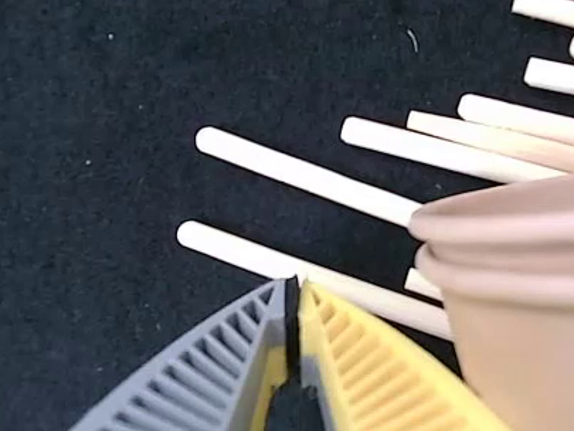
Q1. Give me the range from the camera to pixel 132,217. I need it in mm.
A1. Approximately 143 millimetres

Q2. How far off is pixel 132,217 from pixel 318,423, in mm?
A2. Approximately 59 millimetres

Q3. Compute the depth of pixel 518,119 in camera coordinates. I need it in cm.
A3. Approximately 12.9 centimetres

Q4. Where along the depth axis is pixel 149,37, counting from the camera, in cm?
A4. Approximately 14.5 centimetres

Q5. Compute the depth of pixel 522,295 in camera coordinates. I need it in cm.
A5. Approximately 8.8 centimetres

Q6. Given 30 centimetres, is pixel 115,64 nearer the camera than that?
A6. Yep

